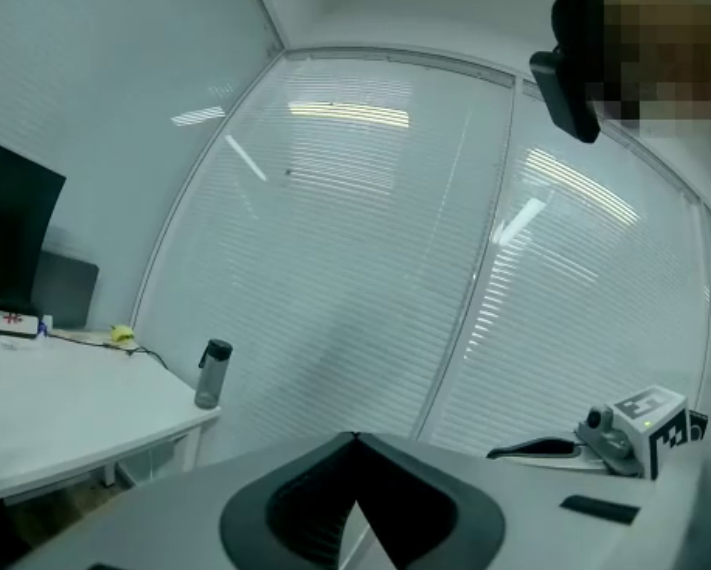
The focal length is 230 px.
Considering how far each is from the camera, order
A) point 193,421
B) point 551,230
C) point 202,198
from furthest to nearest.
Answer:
point 202,198 → point 551,230 → point 193,421

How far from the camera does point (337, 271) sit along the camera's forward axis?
0.677 metres

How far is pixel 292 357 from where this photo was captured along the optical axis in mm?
647

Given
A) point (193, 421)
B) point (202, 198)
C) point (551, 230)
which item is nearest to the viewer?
point (193, 421)

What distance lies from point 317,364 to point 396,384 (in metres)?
0.229

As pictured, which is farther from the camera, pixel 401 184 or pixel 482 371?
pixel 401 184

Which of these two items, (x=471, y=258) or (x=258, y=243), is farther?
(x=258, y=243)

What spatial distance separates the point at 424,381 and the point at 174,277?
95.7 cm

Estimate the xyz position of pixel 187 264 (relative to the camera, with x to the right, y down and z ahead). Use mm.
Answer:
(-633, -91, 785)

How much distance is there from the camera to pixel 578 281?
55.4 cm

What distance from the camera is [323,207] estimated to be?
72.8cm

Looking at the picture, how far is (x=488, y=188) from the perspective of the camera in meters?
0.659

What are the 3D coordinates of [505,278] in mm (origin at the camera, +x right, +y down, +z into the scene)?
(421, -27, 596)

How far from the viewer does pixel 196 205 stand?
836mm

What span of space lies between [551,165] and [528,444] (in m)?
0.917

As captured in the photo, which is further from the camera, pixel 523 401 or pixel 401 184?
pixel 401 184

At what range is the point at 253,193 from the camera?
0.790 metres

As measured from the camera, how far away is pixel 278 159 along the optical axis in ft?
2.636

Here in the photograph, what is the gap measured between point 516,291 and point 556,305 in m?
0.140

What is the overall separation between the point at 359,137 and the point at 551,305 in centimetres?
81.7

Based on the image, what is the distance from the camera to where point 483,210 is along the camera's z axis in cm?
64.7

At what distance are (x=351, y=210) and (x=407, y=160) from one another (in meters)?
0.250

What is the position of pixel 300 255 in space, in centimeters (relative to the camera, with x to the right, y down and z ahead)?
(-16.7, -9.1, 70.7)
